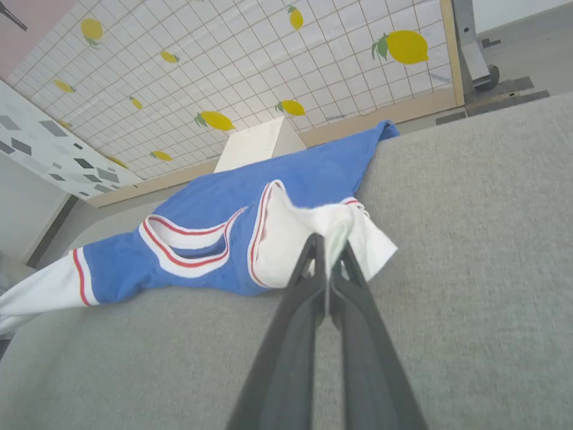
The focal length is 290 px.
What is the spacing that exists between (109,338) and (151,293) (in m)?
0.065

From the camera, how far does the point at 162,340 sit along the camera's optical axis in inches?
11.52

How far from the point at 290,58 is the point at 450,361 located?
73.5cm

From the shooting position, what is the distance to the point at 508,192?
190mm

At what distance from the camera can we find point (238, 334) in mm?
247

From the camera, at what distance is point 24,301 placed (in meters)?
0.345

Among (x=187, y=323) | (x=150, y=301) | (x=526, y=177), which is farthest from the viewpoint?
(x=150, y=301)

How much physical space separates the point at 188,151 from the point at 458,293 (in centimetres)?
108.6

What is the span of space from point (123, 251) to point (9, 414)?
26.4 cm

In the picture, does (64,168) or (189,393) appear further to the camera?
(64,168)

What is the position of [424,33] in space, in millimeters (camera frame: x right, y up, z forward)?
(295, 389, 594)

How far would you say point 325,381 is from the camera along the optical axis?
18.2 cm

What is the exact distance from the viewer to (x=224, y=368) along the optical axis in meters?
0.236

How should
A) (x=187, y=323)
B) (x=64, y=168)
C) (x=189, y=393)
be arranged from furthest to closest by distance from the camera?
1. (x=64, y=168)
2. (x=187, y=323)
3. (x=189, y=393)

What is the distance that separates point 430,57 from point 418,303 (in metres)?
0.660

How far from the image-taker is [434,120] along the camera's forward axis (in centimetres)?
72.0

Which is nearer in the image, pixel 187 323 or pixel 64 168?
pixel 187 323

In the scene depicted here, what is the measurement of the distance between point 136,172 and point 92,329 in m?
1.068

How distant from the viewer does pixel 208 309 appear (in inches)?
11.11

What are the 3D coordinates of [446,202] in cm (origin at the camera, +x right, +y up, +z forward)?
(12.2, 1.0, 21.2)

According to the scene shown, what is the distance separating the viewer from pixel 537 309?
0.477 ft

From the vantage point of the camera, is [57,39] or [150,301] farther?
[57,39]

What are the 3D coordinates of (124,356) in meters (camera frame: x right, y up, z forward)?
(-0.161, -0.142, 0.310)
